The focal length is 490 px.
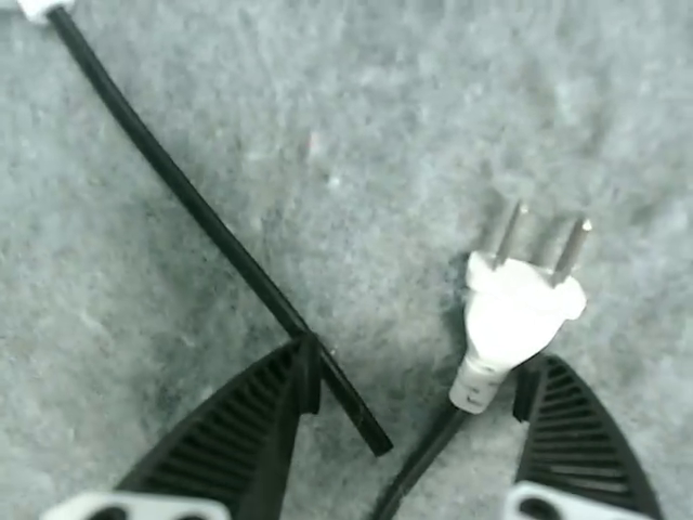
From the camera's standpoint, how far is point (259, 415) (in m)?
0.10

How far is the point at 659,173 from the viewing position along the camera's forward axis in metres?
0.09

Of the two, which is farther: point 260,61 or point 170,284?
point 170,284

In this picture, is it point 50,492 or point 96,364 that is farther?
point 50,492

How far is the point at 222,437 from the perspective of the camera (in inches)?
3.56

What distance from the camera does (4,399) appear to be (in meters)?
0.17

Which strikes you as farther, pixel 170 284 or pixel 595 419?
pixel 170 284

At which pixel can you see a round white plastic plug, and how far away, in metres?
[519, 314], 0.103 metres

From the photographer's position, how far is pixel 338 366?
0.416 ft

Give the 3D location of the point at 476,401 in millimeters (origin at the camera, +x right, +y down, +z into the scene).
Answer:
(28, 33, 116)

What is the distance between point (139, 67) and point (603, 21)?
10.1cm

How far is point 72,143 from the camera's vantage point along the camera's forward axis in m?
0.13

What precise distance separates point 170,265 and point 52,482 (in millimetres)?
115

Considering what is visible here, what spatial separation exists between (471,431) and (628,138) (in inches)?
3.01

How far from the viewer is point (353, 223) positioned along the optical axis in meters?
0.11

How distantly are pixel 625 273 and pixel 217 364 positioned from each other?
10.5 cm

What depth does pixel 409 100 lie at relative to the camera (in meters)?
0.10

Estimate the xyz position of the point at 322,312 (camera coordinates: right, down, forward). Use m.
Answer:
(-0.009, 0.013, 0.122)
